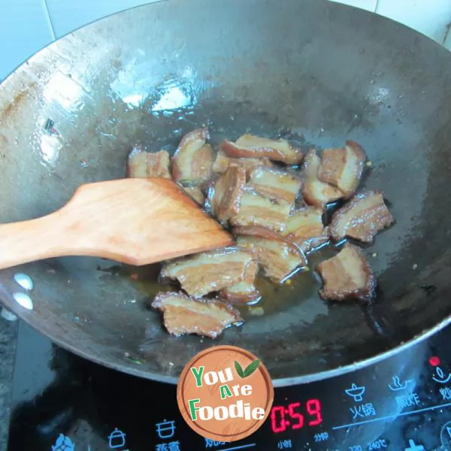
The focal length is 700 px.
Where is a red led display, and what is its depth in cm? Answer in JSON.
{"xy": [295, 416], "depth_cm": 43.5}
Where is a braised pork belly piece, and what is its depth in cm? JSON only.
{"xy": [208, 270], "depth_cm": 49.8}
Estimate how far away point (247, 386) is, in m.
0.412
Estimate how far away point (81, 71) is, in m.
0.537
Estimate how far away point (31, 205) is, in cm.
49.0
